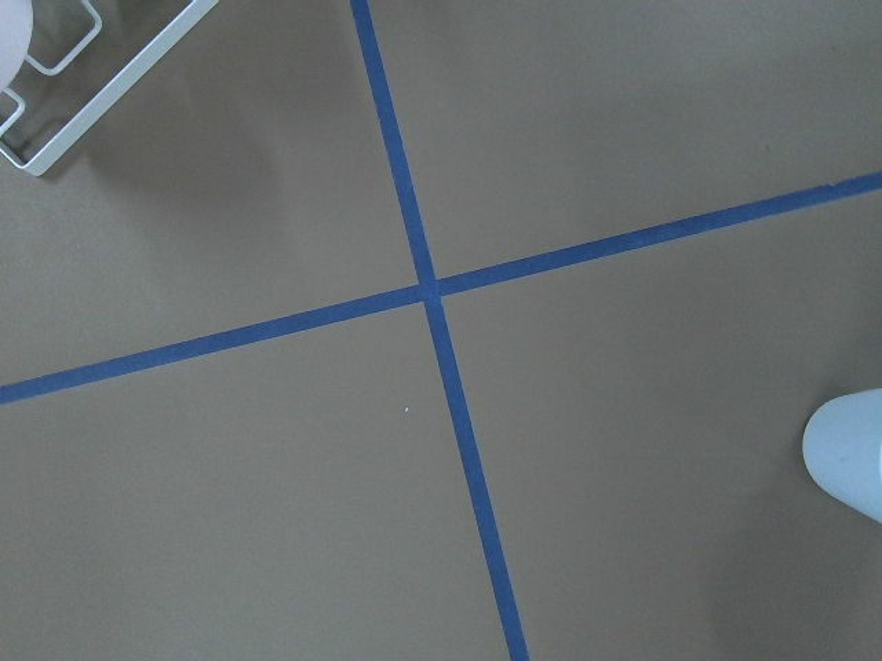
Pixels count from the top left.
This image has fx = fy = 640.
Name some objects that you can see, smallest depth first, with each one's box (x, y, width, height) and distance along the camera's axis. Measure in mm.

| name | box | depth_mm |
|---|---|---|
| white cup | [0, 0, 33, 91] | 283 |
| white dish rack | [0, 0, 219, 176] | 368 |

